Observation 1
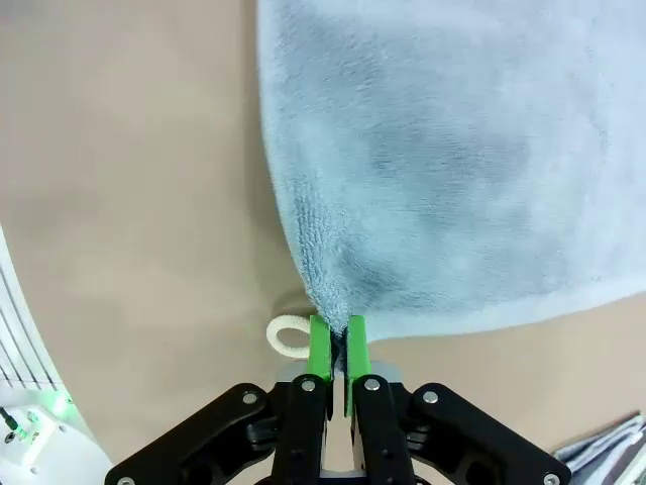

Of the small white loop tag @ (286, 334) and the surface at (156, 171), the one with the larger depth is the small white loop tag @ (286, 334).
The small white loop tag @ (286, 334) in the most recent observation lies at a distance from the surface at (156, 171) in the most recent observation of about 3.9 inches.
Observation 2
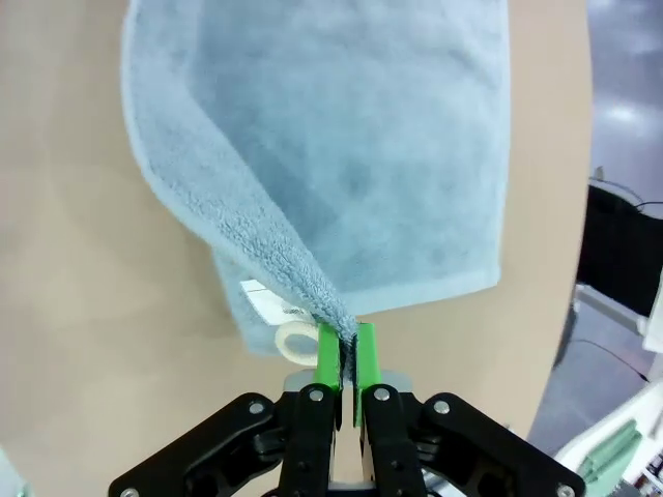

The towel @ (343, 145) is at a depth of 8.9 inches.
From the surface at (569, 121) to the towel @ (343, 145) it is 8.4 inches.
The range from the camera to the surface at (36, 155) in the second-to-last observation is 5.0 inches.
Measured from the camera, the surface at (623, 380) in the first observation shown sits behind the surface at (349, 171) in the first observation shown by 3.9 inches.
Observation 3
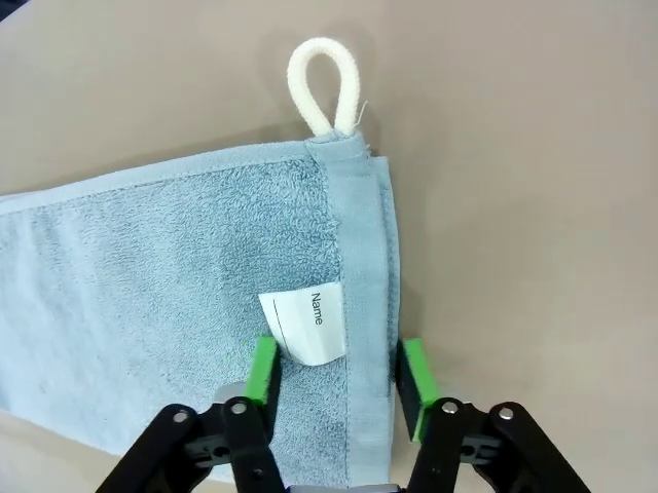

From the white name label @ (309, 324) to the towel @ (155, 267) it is 2.9 inches.
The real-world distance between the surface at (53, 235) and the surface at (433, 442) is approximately 7.5 inches.
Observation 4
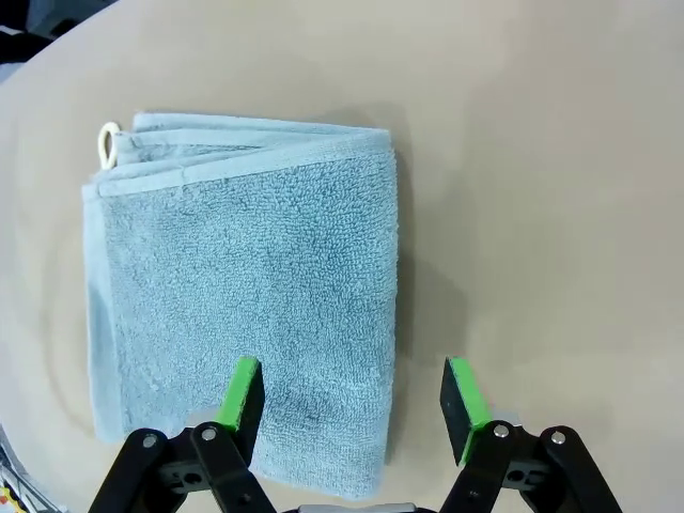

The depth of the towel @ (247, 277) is 6.7 inches.
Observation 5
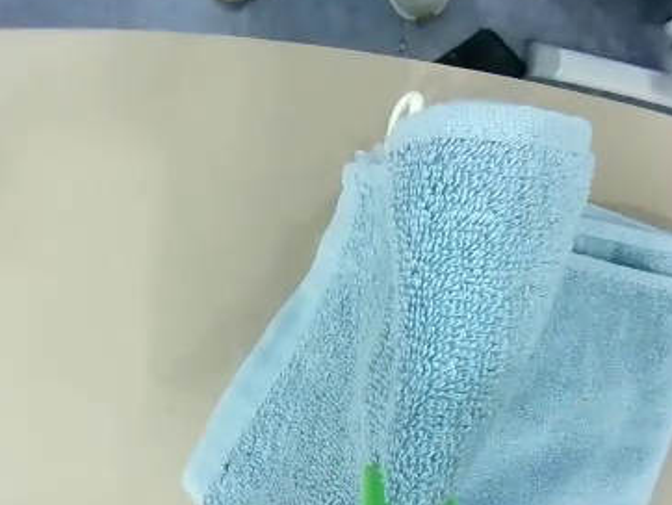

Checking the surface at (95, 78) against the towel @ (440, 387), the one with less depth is the towel @ (440, 387).
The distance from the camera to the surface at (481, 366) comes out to 4.9 inches.
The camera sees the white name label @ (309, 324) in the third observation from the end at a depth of 5.2 inches.
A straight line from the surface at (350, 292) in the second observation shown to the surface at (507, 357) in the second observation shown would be 7.6 inches long.
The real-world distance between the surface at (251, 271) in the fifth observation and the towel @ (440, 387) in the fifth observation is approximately 8.5 inches.
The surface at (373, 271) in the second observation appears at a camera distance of 10.2 inches.
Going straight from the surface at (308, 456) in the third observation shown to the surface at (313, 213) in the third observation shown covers 4.3 inches.
